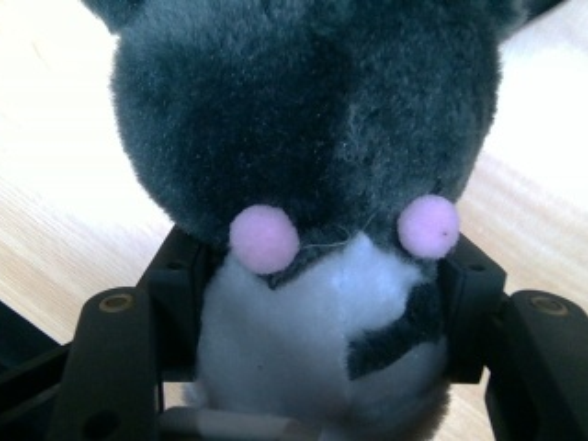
What distance is the grey plush toy @ column 304, row 111 from the camera at?
0.059 m
The surface at column 116, row 217 is how far from the camera?
0.215 m
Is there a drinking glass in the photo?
No, there is no drinking glass in view.
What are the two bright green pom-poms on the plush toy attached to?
The pom-poms are pink, not green.
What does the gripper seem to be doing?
Grasping a plush toy.
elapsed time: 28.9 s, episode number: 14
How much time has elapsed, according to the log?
The elapsed time is 28.9 s.
How far from the camera would you say the surface at column 100, row 35 is?
0.201 m
